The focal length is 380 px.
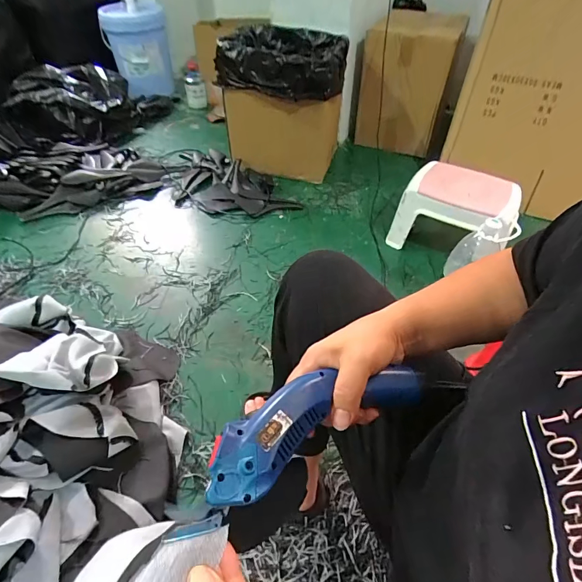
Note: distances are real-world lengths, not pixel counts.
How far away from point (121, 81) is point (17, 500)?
1.637 meters

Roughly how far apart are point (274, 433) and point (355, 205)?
1138 millimetres

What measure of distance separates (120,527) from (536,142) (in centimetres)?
146.8

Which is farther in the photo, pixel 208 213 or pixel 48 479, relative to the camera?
pixel 208 213

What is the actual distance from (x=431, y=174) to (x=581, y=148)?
495mm

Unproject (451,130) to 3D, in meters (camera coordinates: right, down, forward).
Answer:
(0.535, -0.535, 1.261)

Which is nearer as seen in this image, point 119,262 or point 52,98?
point 119,262

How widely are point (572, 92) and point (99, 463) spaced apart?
1.557m

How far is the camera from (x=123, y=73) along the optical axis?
64.24 inches

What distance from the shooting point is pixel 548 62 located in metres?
1.119

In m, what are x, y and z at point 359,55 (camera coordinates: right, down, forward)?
(0.256, -0.878, 1.405)

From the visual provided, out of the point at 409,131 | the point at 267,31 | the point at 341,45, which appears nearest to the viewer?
the point at 341,45

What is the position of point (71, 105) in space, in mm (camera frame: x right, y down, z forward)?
(-826, -698, 1417)

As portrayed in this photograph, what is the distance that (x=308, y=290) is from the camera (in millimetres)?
492

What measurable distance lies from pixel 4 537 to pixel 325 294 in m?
0.557

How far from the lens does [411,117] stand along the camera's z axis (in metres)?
1.461

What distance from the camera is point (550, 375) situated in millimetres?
225

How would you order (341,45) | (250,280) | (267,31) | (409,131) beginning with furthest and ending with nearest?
1. (409,131)
2. (267,31)
3. (341,45)
4. (250,280)

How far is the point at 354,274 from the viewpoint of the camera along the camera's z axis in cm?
49.6

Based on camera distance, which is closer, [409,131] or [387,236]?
[387,236]

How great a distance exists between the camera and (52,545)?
0.585m

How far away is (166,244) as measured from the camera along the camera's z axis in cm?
115.2

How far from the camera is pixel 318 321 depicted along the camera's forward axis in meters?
0.505
